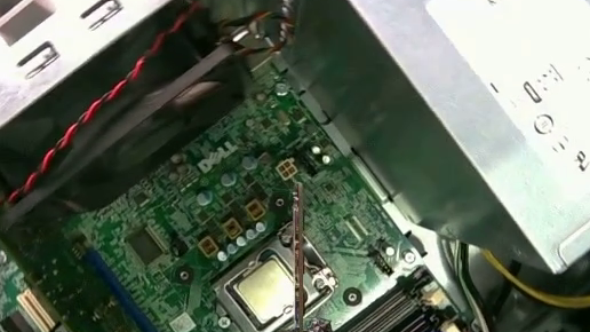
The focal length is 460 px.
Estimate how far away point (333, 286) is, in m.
0.283
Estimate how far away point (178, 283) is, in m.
0.284
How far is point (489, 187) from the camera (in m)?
0.144
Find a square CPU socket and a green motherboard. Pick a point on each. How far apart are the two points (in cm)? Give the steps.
Square CPU socket: at (265, 291), depth ≈ 27.9 cm
Green motherboard: at (174, 237), depth ≈ 28.3 cm
Difference across the image ≈ 6.6 cm
Depth difference = 28.3 − 27.9 = 0.4 cm
Distance = √(difference across the image² + depth difference²) = √(6.6² + 0.4²) = 6.6 cm
